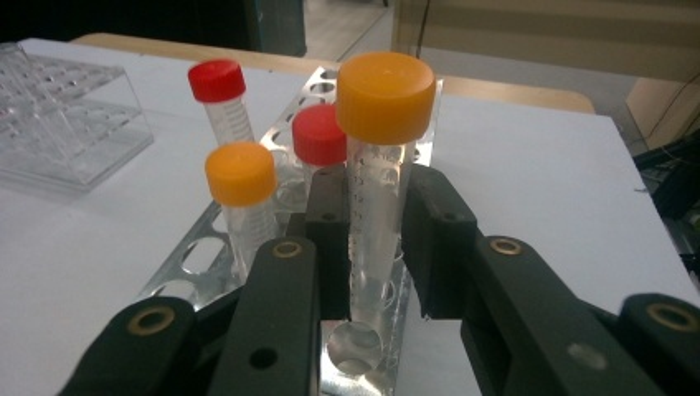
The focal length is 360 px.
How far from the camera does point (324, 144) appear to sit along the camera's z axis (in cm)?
11.0

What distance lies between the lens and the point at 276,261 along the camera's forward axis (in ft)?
0.226

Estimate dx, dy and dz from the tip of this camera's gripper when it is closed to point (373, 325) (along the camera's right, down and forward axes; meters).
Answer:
(-0.001, 0.035, 0.005)

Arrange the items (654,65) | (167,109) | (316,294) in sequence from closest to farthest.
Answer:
(316,294), (167,109), (654,65)

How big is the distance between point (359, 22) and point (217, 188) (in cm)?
307.9

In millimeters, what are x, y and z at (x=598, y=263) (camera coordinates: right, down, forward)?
(169, 45, 242)

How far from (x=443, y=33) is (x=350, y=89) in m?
1.539

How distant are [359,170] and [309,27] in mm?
2968

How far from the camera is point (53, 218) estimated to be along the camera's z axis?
26.8cm

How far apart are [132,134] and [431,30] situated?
1351 millimetres

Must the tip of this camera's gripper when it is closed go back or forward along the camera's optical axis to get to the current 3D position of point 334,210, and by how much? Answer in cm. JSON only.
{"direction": "back", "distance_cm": 3.2}

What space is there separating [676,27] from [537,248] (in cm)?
147.5

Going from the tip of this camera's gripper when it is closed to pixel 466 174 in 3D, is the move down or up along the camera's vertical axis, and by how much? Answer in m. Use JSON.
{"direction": "up", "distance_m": 0.027}

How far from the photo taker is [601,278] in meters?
0.233

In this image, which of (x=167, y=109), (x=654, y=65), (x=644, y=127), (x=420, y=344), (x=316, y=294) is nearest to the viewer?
(x=316, y=294)

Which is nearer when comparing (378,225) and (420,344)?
(378,225)

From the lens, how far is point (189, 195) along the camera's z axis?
0.288m

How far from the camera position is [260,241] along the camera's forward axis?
12.3 centimetres

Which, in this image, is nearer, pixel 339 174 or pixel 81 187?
pixel 339 174

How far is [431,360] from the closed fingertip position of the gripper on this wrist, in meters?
0.119

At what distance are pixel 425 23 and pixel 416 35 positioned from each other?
6.0 centimetres

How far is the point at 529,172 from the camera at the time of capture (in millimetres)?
315

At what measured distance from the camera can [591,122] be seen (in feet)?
1.233

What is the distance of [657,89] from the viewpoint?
152.7 cm

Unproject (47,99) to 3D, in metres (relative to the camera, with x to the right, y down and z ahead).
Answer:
(-0.219, -0.071, 0.258)

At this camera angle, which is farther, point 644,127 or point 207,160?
point 644,127

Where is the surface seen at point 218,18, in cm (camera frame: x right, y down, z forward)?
(-52.0, -71.2, 142.0)
